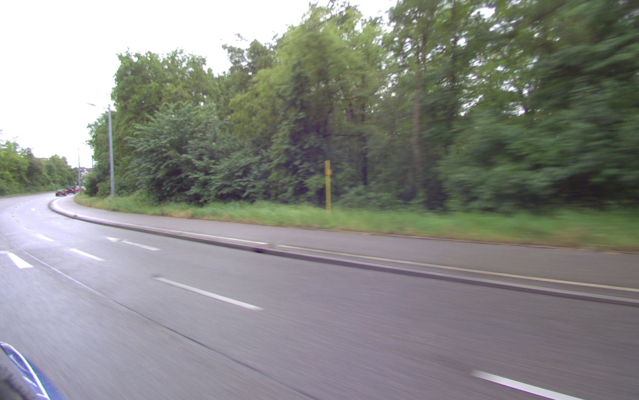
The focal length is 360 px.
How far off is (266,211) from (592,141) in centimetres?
1093

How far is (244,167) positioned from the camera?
70.5 ft

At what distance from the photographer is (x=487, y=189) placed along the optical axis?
10412 millimetres

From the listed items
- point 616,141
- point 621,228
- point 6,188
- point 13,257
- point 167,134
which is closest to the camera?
point 621,228

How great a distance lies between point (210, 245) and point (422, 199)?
8.38 metres

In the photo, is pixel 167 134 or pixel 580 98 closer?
pixel 580 98

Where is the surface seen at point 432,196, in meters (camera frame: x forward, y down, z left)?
(15.39, -0.16, -4.84)

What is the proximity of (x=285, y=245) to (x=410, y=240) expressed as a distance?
335 cm

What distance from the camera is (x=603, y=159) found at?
332 inches

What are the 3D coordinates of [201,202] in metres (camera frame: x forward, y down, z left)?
(20.93, 0.16, 6.99)

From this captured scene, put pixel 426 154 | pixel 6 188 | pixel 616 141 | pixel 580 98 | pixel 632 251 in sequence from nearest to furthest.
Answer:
pixel 632 251
pixel 616 141
pixel 580 98
pixel 426 154
pixel 6 188

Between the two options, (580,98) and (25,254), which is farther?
(25,254)

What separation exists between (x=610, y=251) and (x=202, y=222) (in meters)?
14.8

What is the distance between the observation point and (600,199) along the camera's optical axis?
9899 millimetres

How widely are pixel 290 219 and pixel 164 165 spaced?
15350 mm

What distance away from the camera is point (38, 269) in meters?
7.81

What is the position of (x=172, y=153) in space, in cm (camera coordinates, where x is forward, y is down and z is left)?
(2234, -284, 930)

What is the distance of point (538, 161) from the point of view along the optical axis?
33.1ft

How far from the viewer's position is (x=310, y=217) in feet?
43.1

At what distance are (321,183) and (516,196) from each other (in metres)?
8.93

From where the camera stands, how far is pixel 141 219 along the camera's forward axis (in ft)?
66.1

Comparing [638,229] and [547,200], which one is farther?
[547,200]

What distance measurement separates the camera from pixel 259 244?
10.0 metres
